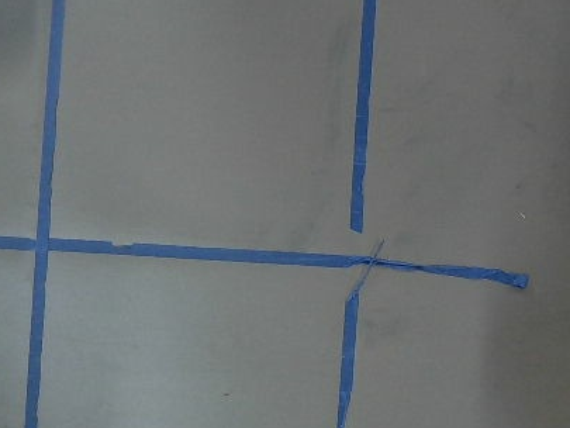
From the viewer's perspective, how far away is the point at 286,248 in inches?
19.98

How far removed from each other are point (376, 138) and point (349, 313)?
137mm

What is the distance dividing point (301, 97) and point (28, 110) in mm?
214

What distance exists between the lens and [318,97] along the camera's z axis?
0.52 meters

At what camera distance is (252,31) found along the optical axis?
0.52 metres

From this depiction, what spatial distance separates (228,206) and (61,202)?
13.1 cm

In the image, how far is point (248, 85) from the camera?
0.52 meters

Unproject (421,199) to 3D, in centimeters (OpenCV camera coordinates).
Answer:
(10.6, -1.1, 50.7)

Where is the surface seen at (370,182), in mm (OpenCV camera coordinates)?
(67, -24, 509)

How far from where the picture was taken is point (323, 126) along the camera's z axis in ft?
1.69

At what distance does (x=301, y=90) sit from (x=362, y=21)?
0.235ft

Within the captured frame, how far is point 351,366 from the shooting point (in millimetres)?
499

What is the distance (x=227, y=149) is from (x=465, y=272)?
0.682 ft

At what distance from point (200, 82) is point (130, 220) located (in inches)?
4.75

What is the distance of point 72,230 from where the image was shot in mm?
514

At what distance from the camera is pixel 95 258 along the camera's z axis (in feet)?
1.68

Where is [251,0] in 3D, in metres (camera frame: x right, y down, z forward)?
(-0.026, -0.166, 0.523)

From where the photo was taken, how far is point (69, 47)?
52.5cm
